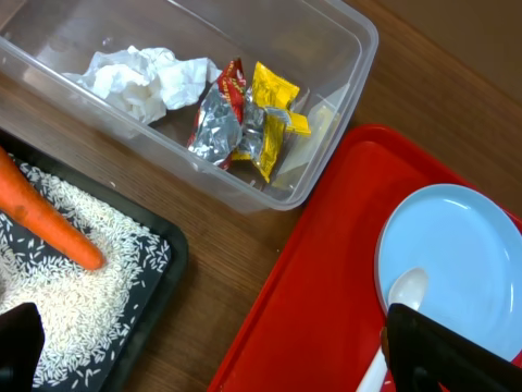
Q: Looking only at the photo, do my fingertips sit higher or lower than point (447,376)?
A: higher
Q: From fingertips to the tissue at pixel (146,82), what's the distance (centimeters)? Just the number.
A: 23.5
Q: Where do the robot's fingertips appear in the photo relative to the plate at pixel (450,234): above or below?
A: below
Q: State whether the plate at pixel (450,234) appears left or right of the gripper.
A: right
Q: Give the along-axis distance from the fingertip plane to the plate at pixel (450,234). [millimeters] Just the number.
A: 249
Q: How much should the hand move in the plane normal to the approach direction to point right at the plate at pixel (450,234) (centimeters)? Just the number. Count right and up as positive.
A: (25.2, -13.0)
